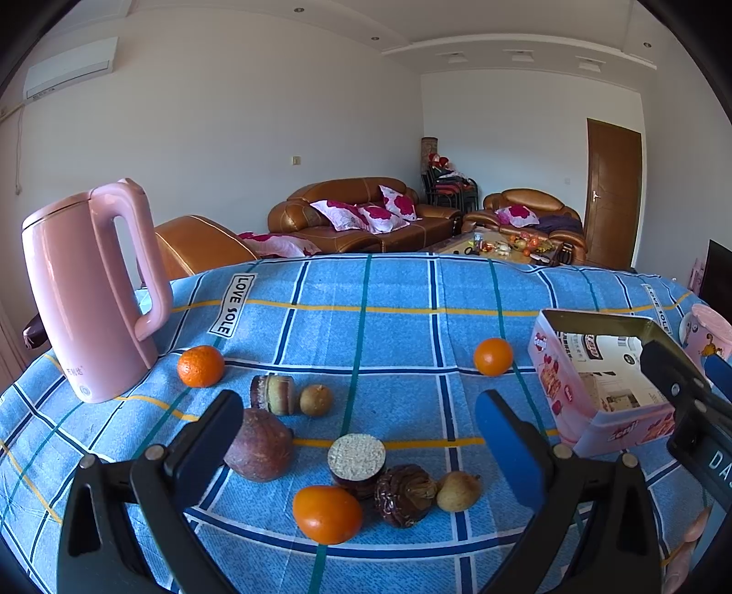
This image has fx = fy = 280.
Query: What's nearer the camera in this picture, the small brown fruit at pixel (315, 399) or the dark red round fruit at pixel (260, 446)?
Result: the dark red round fruit
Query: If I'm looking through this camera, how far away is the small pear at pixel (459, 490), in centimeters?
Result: about 12.2 centimeters
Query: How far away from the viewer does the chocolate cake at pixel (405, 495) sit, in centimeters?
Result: about 12.0 centimeters
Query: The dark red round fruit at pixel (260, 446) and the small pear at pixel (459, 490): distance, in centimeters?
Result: about 11.2 centimeters
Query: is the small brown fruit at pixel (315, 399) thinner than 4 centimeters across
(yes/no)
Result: yes
